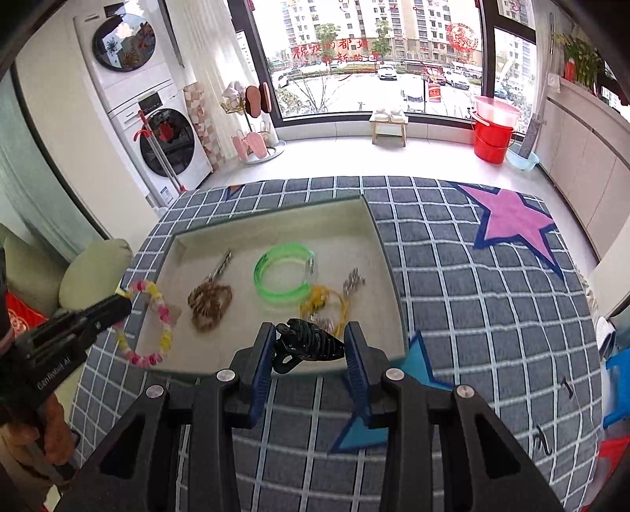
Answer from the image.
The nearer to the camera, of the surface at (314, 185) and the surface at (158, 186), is the surface at (314, 185).
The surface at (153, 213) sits 100 centimetres from the camera.
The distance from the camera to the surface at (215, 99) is 141 centimetres.
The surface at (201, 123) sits 145 centimetres from the camera.
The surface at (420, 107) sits 142 centimetres from the camera.
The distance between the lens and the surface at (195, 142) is 150 centimetres.
